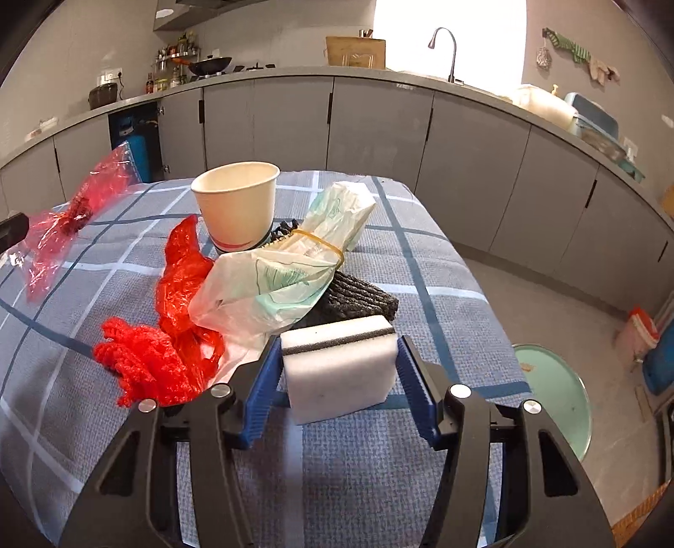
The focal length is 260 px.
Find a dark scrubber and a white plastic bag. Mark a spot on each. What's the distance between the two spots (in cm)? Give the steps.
Dark scrubber: at (353, 297), depth: about 17.4 cm
White plastic bag: at (290, 270), depth: about 15.5 cm
Gap across the image: about 4.3 cm
Depth gap = 17.4 - 15.5 = 1.9 cm
Distance = sqrt(gap across the image^2 + depth gap^2) = sqrt(4.3^2 + 1.9^2) = 4.7 cm
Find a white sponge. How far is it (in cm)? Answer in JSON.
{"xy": [338, 369], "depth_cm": 10.9}
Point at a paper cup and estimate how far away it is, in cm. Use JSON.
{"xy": [238, 205], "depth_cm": 17.5}
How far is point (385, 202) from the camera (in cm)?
36.6
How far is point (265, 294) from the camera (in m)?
0.148
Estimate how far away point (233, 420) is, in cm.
6.5
